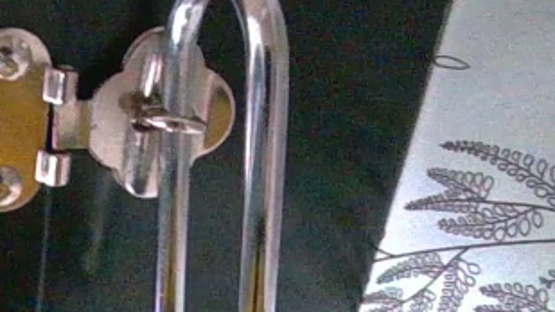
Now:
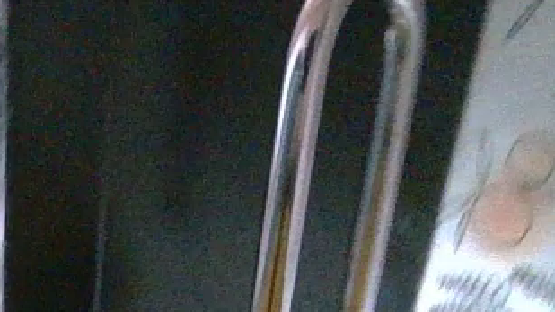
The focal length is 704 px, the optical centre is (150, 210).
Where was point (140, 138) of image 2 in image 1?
moved
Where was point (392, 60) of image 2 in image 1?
moved
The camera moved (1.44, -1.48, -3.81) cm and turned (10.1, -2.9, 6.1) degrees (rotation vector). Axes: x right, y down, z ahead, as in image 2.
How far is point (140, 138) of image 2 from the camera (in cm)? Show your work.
Same point in image 1: it moved, so can't triangulate
Estimated depth ≈ 9.2 cm
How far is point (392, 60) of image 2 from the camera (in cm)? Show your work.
Same point in image 1: it moved, so can't triangulate
Estimated depth ≈ 10.9 cm
